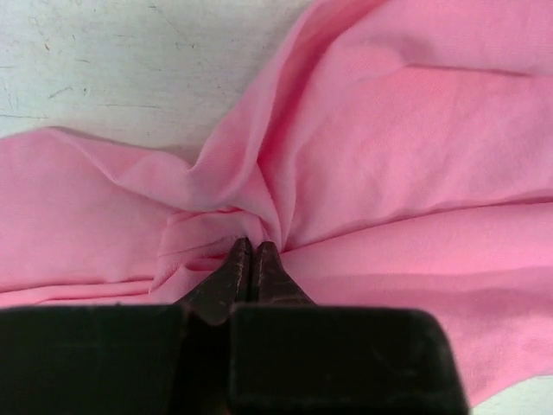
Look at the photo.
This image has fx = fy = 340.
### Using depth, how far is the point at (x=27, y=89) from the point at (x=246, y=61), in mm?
Estimated: 88 mm.

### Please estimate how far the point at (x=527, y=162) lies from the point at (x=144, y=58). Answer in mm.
approx 160 mm

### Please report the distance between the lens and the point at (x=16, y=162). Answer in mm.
Estimated at 145 mm.

